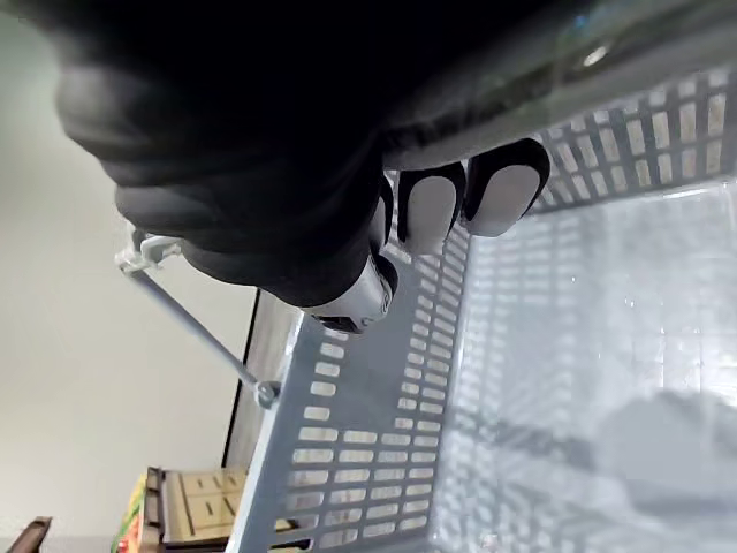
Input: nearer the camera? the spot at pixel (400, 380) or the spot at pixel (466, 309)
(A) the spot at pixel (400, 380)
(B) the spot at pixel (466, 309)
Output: A
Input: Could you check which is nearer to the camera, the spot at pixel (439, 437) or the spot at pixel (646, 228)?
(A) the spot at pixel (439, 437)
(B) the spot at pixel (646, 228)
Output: B
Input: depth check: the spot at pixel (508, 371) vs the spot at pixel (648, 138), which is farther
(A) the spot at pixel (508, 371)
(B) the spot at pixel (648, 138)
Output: A
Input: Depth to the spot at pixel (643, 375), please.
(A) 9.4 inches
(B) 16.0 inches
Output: A
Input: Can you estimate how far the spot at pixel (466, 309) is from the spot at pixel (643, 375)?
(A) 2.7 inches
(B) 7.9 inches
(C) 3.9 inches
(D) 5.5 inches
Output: D
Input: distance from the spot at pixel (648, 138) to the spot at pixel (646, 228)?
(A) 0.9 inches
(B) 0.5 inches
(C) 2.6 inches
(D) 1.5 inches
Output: C
